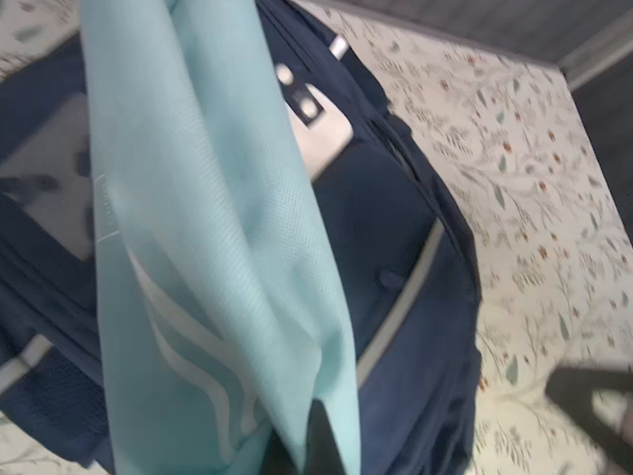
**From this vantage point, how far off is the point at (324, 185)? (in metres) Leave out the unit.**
0.306

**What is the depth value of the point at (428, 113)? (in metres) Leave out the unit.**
0.528

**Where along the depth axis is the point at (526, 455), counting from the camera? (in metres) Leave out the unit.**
0.427

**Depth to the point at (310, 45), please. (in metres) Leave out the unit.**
0.351

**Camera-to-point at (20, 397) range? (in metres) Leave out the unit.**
0.232

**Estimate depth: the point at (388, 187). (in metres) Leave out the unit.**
0.338

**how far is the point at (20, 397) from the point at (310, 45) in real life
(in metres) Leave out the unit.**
0.335

